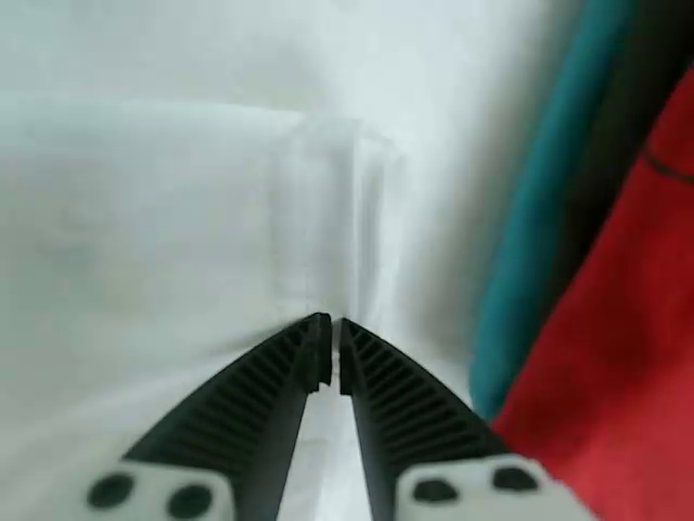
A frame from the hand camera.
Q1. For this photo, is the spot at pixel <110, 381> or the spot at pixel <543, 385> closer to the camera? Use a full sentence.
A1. The nearer to the camera, of the spot at pixel <110, 381> and the spot at pixel <543, 385>, is the spot at pixel <543, 385>.

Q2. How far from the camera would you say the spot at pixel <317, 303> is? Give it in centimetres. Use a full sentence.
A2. Along the camera's viewing axis, the spot at pixel <317, 303> is 14.2cm out.

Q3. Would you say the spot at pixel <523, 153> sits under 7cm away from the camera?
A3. No.

